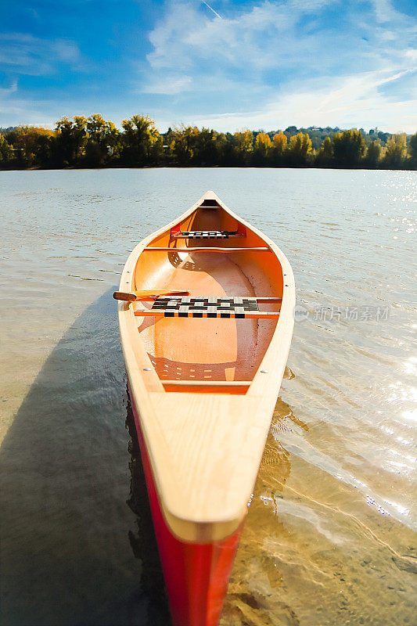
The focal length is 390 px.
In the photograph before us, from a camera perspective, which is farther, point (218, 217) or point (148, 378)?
point (218, 217)

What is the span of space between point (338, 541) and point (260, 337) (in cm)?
170

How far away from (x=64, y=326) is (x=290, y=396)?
114 inches

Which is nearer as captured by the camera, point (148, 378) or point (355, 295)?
point (148, 378)

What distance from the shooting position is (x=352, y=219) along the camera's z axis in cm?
1335

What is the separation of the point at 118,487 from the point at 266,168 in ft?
238

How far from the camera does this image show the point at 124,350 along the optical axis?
2170 millimetres

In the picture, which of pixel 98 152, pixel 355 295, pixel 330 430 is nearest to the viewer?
pixel 330 430

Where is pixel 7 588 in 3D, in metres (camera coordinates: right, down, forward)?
(-0.93, 1.27, 1.77)

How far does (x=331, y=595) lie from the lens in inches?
70.7

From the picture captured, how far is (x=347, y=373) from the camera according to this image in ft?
12.3

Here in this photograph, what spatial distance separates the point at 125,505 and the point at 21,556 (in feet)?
1.84

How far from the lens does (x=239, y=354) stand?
3.25 meters

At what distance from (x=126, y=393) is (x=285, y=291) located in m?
1.63

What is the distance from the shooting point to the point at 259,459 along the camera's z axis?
136 centimetres

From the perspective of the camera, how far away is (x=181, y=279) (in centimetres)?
535

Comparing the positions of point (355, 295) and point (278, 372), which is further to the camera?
point (355, 295)

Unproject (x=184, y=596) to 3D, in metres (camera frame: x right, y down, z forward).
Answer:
(-0.08, 0.97, 1.32)

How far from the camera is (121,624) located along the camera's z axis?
165 centimetres

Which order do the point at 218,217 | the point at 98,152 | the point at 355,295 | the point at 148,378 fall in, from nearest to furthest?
the point at 148,378
the point at 355,295
the point at 218,217
the point at 98,152

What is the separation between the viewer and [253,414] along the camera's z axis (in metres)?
1.56

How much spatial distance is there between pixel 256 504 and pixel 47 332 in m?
3.29

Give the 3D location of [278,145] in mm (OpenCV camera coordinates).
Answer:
(13089, -31398, 72500)
